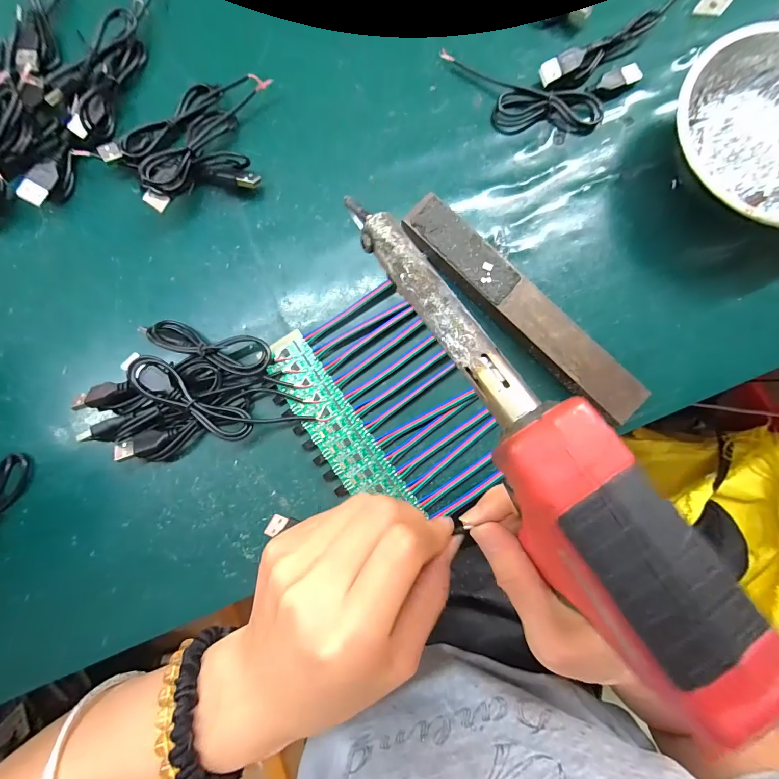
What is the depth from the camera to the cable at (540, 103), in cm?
26.0
